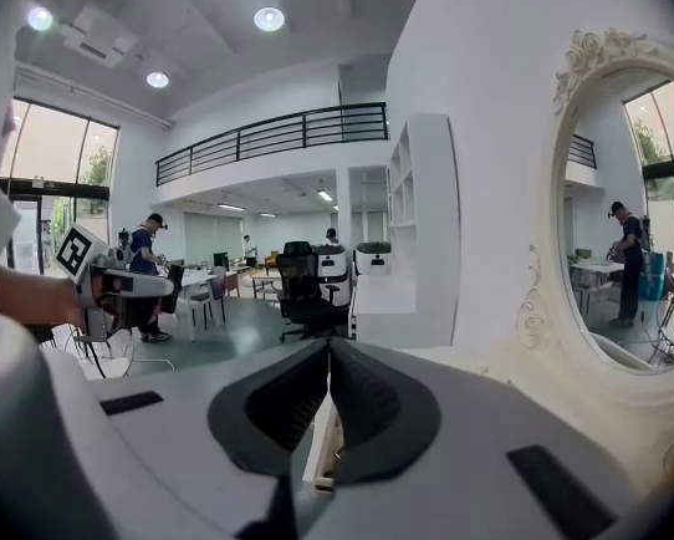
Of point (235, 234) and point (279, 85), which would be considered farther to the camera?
point (235, 234)

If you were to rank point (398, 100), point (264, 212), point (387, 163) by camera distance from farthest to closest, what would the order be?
1. point (264, 212)
2. point (387, 163)
3. point (398, 100)

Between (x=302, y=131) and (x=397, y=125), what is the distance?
203.5cm

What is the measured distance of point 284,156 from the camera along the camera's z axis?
3244mm

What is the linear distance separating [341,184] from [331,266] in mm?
1574

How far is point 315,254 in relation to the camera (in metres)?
2.382

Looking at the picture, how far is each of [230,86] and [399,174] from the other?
514.9cm

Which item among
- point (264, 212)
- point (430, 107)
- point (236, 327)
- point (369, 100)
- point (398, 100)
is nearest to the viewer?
point (430, 107)

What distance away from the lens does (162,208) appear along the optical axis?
4.408m

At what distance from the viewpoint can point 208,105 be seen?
3.327 meters

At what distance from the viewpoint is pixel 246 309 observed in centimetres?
337.7

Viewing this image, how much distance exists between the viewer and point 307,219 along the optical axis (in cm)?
568.6

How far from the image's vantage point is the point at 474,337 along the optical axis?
794 mm

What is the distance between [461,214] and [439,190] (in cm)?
17.9

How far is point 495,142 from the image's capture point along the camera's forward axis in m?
0.496

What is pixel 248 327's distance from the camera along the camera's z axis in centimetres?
262.3

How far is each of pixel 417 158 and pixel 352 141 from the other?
9.224 ft

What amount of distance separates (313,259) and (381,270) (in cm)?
88.4

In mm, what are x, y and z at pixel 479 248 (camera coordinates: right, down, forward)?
(658, -88, 753)

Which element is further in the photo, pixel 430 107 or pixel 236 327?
pixel 236 327

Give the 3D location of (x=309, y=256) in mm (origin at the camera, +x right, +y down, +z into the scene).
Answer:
(-352, -162, 2349)

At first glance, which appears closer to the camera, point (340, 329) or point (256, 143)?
point (340, 329)

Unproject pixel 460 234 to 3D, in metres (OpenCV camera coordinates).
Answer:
(0.693, -0.186, 0.938)
